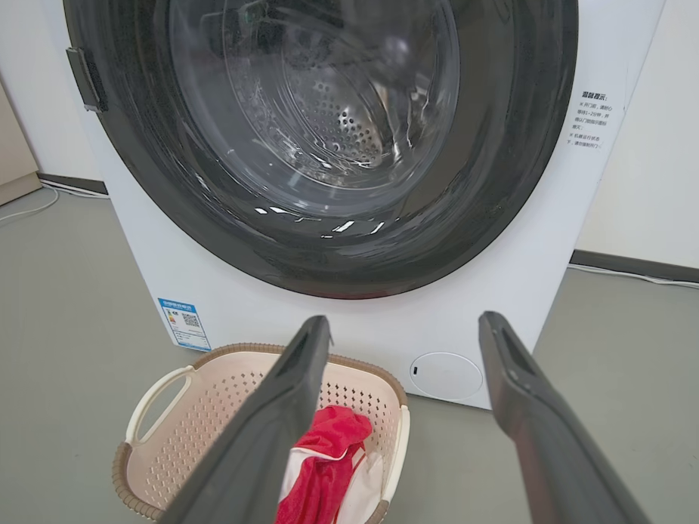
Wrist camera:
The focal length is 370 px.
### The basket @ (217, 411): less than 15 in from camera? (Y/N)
N

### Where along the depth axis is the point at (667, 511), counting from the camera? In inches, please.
17 in

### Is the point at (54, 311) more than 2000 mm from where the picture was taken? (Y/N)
N

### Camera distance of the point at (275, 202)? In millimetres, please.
505 mm

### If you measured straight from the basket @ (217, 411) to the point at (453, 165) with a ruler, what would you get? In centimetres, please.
48 cm

